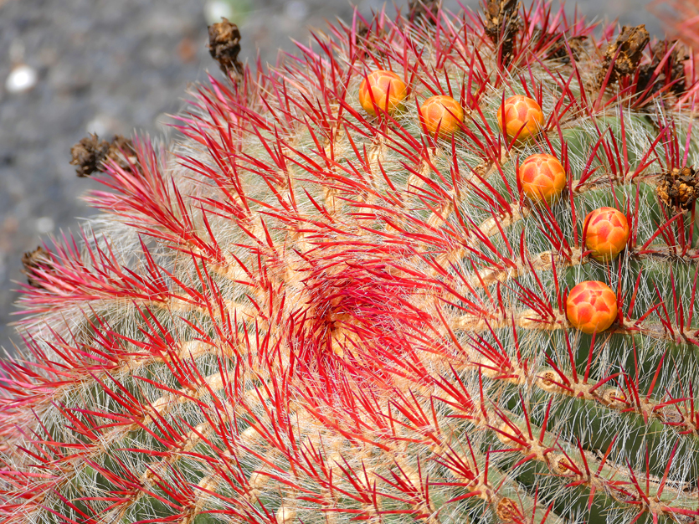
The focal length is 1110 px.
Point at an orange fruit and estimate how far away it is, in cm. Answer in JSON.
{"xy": [591, 306], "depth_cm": 43.8}
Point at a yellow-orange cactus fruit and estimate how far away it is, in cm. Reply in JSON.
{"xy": [606, 233], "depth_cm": 45.3}
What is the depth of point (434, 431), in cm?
43.3
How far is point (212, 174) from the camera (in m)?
0.507
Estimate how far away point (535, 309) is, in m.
0.442
